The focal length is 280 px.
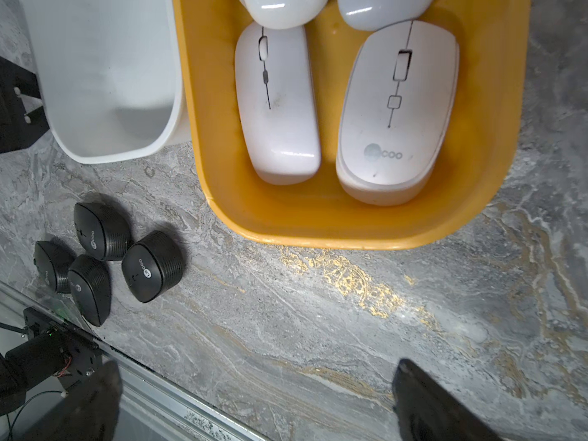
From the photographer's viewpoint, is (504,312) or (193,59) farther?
(504,312)

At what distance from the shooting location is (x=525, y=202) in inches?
7.34

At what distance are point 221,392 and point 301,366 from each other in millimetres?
115

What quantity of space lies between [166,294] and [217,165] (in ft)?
0.653

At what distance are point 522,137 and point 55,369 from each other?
1.968 feet

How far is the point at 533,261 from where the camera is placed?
0.626 ft

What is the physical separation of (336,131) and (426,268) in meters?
0.111

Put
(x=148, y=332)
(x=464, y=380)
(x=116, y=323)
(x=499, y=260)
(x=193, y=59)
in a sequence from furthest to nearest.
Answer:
1. (x=116, y=323)
2. (x=148, y=332)
3. (x=464, y=380)
4. (x=499, y=260)
5. (x=193, y=59)

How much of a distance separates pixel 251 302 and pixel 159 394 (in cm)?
21.4

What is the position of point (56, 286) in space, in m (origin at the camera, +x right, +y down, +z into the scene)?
(-0.325, 0.084, 0.346)

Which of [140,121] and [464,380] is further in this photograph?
[140,121]

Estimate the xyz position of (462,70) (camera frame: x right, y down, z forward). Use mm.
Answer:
(94, -80, 172)

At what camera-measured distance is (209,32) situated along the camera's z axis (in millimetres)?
179

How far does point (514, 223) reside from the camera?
0.190m

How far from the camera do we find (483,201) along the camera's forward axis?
131mm

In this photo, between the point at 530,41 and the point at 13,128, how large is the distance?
0.377 metres

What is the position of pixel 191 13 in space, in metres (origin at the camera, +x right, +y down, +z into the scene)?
(-0.064, -0.119, 0.165)

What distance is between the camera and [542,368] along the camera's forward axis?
0.201 metres

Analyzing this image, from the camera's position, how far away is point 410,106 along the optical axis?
0.161 meters

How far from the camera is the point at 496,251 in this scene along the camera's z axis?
0.196 metres

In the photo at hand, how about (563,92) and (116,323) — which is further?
(116,323)

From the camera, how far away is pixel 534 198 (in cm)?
18.4

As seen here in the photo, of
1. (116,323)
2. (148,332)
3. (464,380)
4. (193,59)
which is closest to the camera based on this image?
(193,59)
